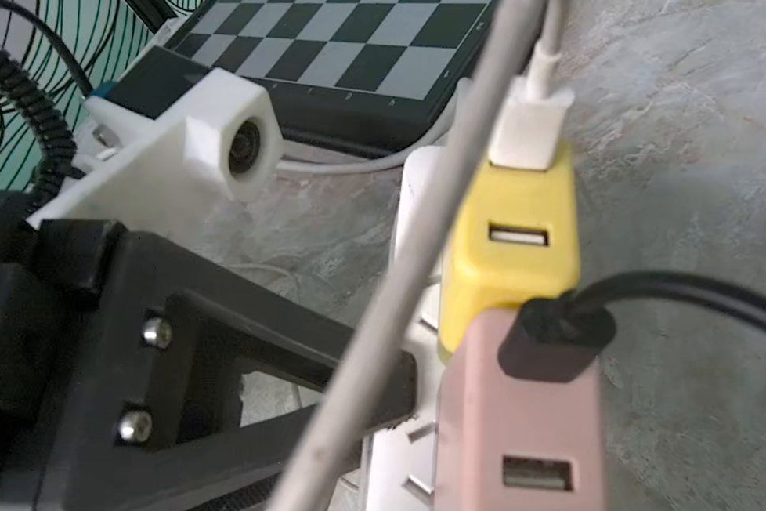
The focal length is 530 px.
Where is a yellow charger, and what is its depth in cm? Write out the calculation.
Pixel: (514, 241)
Endpoints: (447, 251), (578, 242)
Apparent span = sqrt((578 - 447)^2 + (251 - 242)^2) = 131 px
True span ≈ 2.5 cm
Distance = focal length * true span / apparent span = 530 * 2.5 / 131 = 10.1 cm
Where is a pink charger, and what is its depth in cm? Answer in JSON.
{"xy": [519, 460], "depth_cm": 8.8}
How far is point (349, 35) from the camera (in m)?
0.381
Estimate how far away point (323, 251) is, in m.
0.342
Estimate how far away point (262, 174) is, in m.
0.189
